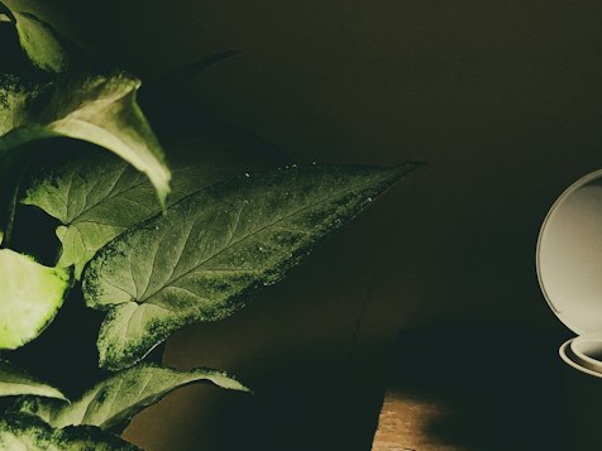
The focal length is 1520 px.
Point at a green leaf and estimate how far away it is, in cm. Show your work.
Position in the image: (219, 250)
Edge pixels: (95, 307), (405, 169)
Apparent size = √((405 − 95)² + (307 − 169)²) = 339 px
Actual size ≈ 6.1 cm
Depth = focal length × actual size / apparent size = 1520 × 6.1 / 339 = 27.4 cm
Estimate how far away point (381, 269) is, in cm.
36.4
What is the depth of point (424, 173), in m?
0.36
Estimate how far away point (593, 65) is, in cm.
35.3
